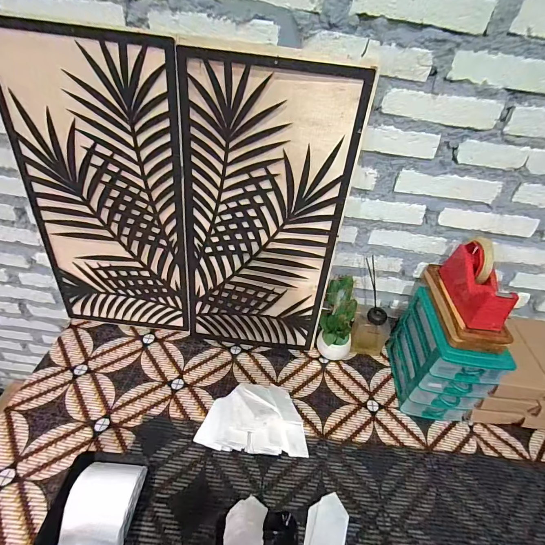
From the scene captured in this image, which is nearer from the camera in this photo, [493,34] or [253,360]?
[493,34]

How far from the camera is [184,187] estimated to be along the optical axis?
1.977 feet

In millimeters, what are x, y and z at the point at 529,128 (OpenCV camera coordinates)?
(419, -235, 529)

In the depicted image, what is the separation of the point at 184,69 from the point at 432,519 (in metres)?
0.84

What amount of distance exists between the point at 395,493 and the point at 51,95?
0.89 metres

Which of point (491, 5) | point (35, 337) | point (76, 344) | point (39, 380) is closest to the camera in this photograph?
point (491, 5)

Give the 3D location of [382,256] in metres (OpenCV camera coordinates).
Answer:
(0.242, -0.036, 0.716)

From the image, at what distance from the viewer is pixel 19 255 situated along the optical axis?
80.6cm

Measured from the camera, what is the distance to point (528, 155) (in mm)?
556

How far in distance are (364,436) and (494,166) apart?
1.850 ft

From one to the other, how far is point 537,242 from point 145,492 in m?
0.87

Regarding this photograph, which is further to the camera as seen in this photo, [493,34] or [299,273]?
[299,273]

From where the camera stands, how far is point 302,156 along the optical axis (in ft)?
1.84

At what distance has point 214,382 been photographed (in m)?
0.71

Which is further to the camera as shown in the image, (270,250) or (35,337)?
(35,337)

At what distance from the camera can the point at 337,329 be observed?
0.74 m

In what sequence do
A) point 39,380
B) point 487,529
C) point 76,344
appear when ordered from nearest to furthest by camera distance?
point 487,529 → point 39,380 → point 76,344

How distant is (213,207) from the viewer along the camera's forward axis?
2.041 ft

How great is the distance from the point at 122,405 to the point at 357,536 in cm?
48.5

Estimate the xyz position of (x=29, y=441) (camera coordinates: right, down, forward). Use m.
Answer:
(-0.437, 0.303, 0.583)

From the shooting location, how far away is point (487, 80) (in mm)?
490

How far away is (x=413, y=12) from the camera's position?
44.5cm

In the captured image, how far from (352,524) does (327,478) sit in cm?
7.5
